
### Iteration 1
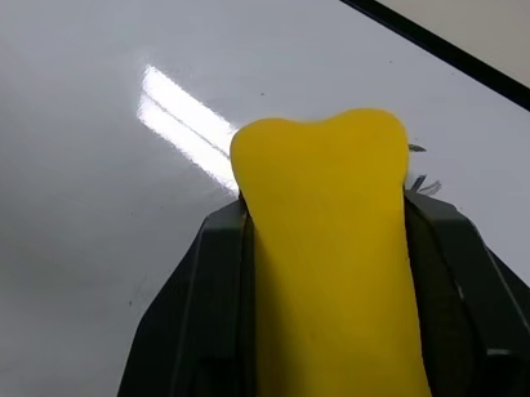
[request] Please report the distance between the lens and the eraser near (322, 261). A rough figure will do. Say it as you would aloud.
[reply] nine centimetres

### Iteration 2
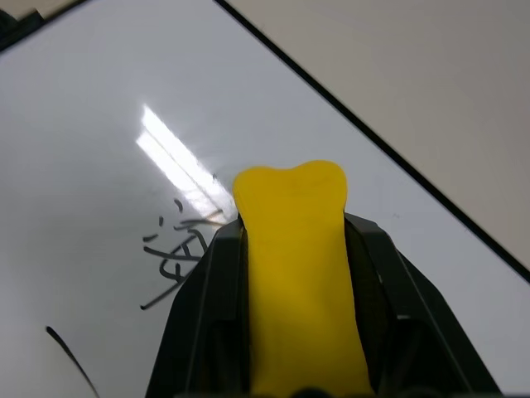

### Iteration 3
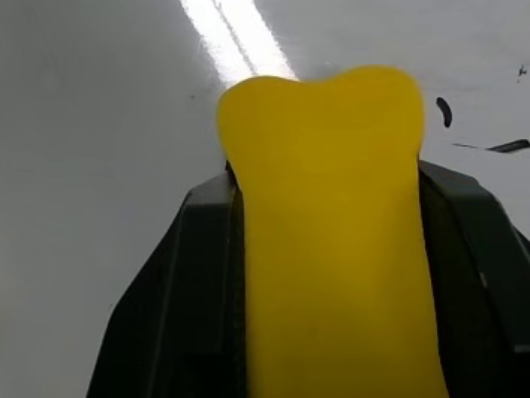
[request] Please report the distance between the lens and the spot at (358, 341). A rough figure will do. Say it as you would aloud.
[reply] eight centimetres
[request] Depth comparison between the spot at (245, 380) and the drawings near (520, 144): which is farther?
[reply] the drawings near (520, 144)

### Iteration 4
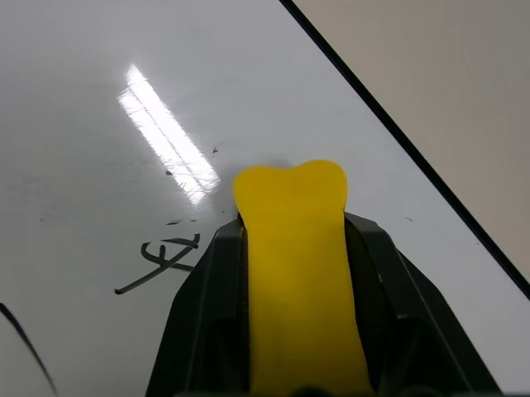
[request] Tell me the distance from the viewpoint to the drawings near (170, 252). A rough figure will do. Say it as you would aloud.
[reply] ten centimetres
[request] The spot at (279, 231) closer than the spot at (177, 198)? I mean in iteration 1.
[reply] yes

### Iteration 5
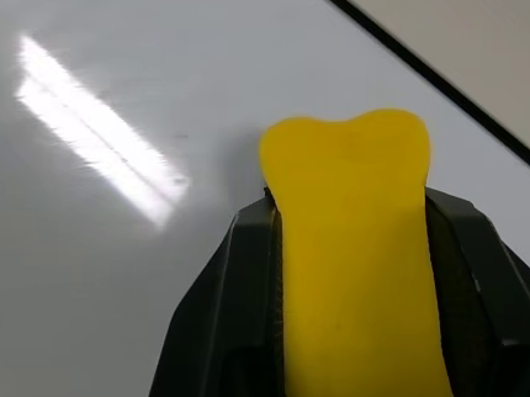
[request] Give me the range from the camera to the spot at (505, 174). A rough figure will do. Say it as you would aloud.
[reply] twelve centimetres
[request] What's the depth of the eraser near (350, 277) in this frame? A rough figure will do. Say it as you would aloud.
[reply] eight centimetres
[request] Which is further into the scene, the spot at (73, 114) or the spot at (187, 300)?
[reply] the spot at (73, 114)
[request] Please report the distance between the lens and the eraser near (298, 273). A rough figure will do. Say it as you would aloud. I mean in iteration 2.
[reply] eight centimetres
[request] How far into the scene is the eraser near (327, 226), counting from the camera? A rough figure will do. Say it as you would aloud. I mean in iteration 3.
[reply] eight centimetres
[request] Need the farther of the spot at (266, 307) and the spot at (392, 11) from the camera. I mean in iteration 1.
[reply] the spot at (392, 11)
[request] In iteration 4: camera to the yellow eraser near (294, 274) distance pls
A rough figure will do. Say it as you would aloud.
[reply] eight centimetres
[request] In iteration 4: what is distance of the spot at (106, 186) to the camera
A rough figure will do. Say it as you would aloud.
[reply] ten centimetres
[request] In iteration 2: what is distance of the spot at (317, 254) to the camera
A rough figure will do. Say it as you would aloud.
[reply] eight centimetres
